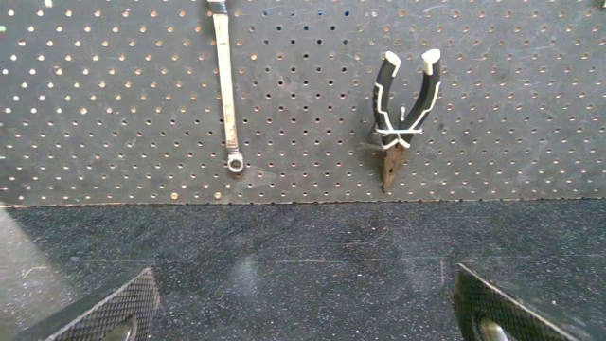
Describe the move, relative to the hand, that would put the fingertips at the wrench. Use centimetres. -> left 8.5cm / up 6.3cm / forward 23.7cm
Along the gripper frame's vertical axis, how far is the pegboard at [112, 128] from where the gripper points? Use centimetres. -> down 3.2cm
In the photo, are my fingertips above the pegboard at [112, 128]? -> no
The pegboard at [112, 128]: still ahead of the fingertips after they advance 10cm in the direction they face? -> yes
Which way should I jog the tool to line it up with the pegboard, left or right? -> left
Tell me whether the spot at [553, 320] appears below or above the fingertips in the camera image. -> below
